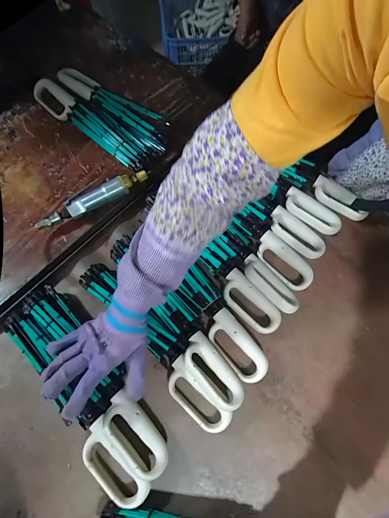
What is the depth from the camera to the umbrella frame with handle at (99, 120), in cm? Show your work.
Opposite edges: (42, 78), (156, 158)
Real size parallel to the image plane ≈ 32.2 cm
Apparent size = √((156 − 42)² + (158 − 78)²) = 139 px
Focal length ≈ 270 px
Distance = focal length × real size ÷ apparent size = 270 × 32.2 ÷ 139 = 62.5 cm
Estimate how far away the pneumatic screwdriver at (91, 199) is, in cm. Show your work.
Opposite edges: (35, 227), (148, 173)
Real size parallel to the image plane ≈ 25.7 cm
Apparent size = √((148 − 35)² + (227 − 173)²) = 125 px
Distance = focal length × real size ÷ apparent size = 270 × 25.7 ÷ 125 = 55.5 cm
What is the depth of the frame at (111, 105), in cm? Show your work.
Opposite edges: (59, 70), (164, 148)
Real size parallel to the image plane ≈ 30.1 cm
Apparent size = √((164 − 59)² + (148 − 70)²) = 131 px
Distance = focal length × real size ÷ apparent size = 270 × 30.1 ÷ 131 = 62.0 cm
